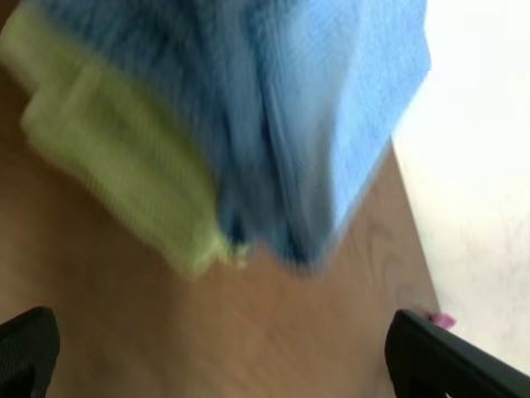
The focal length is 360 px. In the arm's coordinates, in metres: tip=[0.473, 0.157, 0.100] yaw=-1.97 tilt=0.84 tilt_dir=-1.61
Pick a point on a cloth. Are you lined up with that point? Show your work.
Cloth: pixel (99, 125)
Going straight down, the gripper lands at: (50, 238)
Error right in the picture: about 0.007 m
Error up in the picture: about 0.053 m
Picture right, in the arm's axes = (cos(yaw), sin(yaw)) = (cos(-1.97), sin(-1.97)) = (-0.389, -0.921)
Picture up, in the arm's axes = (-sin(yaw), cos(yaw)) = (0.921, -0.389)
Move = error right * picture right + error up * picture up = 0.007 * (-0.389, -0.921) + 0.053 * (0.921, -0.389) = (0.046, -0.027) m
New position = tip + move = (0.473, 0.157) + (0.046, -0.027) = (0.519, 0.130) m
Length of the move = sqrt(0.046^2 + (-0.027)^2) = 0.053 m
Lined up (within 0.02 m)? 0.053 >= 0.02, so no
